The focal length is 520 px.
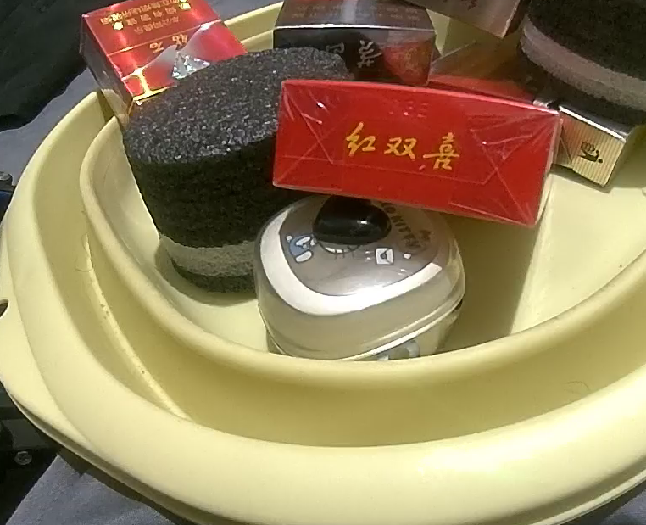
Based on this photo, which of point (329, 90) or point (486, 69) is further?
point (486, 69)

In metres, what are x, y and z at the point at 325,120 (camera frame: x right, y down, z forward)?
(0.000, -0.031, 0.112)

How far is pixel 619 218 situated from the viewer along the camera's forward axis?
0.157 m

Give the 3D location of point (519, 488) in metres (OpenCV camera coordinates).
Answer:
(0.027, 0.032, 0.065)

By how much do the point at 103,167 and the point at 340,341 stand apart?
13.3 centimetres

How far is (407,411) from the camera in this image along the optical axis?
93mm

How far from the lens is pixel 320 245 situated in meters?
0.120

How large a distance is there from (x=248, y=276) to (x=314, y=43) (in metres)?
0.088

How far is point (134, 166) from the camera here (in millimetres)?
145

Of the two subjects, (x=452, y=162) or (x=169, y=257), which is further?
(x=169, y=257)

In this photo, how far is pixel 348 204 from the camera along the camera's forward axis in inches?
4.94

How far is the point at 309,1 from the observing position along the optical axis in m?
0.199

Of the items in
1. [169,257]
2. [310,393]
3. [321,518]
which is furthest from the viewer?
[169,257]

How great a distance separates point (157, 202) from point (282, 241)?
0.049 metres

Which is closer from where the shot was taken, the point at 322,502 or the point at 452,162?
the point at 322,502

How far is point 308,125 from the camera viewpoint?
0.114 meters

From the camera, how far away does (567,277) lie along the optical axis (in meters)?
0.141

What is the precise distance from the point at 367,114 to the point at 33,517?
4.78 inches

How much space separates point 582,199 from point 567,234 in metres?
0.023

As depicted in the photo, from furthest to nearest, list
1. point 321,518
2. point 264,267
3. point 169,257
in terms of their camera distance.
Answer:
point 169,257, point 264,267, point 321,518

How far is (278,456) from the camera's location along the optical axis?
74mm

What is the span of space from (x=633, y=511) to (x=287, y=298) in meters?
0.082

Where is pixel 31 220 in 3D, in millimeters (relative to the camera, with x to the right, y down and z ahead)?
(-87, -16, 139)
